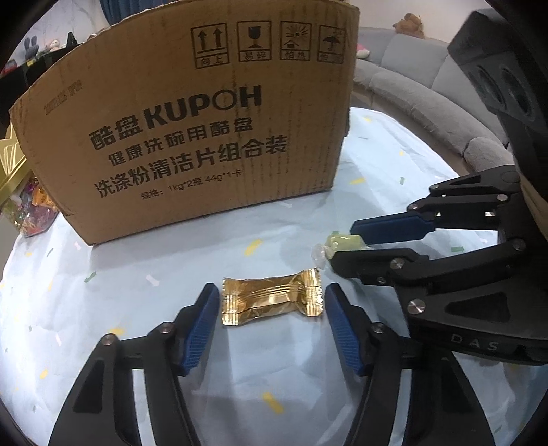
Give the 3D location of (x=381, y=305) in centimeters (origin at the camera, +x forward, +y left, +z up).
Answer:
(11.4, -6.9, -4.6)

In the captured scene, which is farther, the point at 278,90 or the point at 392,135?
the point at 392,135

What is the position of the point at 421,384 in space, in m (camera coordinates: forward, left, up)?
(0.046, -0.053, -0.054)

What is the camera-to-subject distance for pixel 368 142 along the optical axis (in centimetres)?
23.8

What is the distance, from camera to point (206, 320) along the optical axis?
0.092 meters

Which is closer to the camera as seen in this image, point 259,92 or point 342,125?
point 259,92

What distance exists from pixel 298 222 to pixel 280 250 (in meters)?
0.028

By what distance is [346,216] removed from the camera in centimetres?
16.0

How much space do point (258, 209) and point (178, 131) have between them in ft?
0.285

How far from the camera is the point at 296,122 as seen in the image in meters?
0.117

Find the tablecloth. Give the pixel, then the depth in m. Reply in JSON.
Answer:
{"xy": [103, 274], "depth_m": 0.128}

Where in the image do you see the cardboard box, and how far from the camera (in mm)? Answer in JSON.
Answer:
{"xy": [192, 120], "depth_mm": 98}

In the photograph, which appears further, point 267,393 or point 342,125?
point 342,125

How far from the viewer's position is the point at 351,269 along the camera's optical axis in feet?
0.383

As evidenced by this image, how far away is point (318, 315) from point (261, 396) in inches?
2.19

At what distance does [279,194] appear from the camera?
0.535ft

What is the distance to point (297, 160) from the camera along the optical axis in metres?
0.141

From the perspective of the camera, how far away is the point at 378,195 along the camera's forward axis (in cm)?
17.4

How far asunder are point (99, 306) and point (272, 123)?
0.177 m
